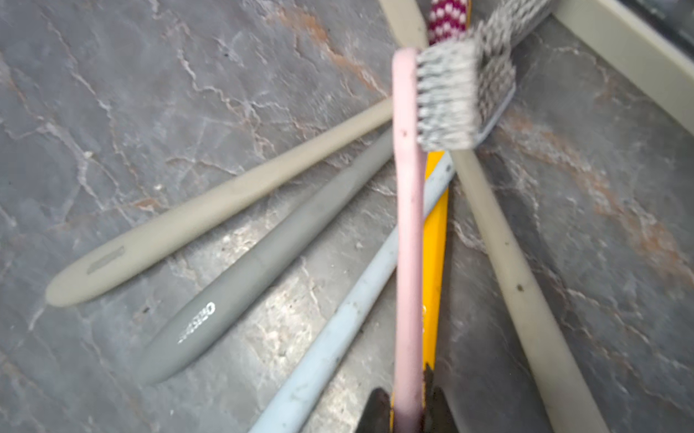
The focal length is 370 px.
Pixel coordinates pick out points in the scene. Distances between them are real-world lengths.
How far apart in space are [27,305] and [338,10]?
0.533 feet

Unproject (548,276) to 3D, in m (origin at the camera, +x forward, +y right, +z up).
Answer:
(0.113, 0.065, -0.018)

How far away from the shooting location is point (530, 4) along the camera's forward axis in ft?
0.324

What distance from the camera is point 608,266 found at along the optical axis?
0.352 feet

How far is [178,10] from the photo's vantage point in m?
0.155

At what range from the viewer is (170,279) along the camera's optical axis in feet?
0.495

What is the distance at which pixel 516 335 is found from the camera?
11.5 centimetres

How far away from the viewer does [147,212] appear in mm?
155

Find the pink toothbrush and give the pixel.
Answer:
[408,224]

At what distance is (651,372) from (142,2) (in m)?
0.222

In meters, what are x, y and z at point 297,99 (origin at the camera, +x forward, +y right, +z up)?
(0.140, -0.017, 0.041)

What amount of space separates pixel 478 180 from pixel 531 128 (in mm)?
26

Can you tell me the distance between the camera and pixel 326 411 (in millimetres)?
131

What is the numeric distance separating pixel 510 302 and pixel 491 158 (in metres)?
0.044

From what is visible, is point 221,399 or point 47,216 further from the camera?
point 47,216

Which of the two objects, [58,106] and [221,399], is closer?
[221,399]

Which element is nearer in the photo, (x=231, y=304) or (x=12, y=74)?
(x=231, y=304)

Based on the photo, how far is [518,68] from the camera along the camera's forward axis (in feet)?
0.383
